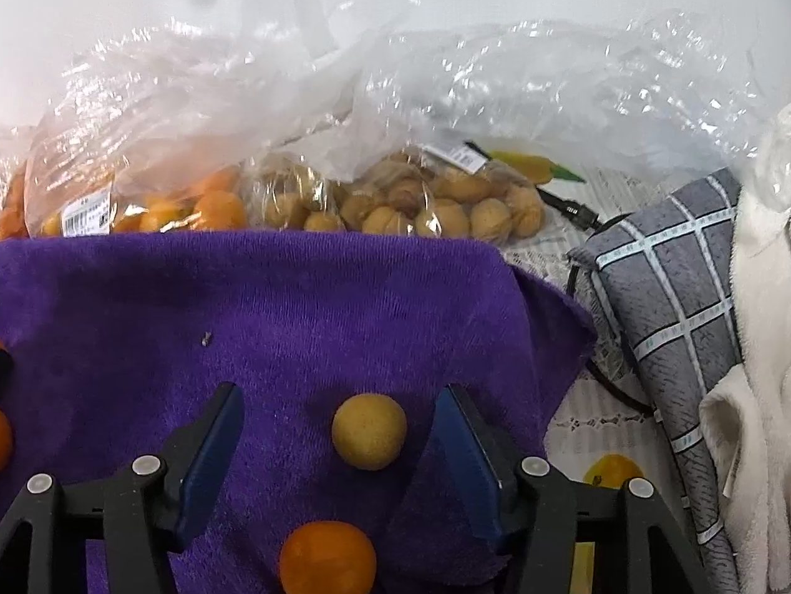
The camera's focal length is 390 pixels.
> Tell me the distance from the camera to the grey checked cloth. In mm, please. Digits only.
119
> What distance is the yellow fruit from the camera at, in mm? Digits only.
119
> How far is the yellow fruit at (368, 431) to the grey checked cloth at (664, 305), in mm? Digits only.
133
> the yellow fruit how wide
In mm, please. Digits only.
26
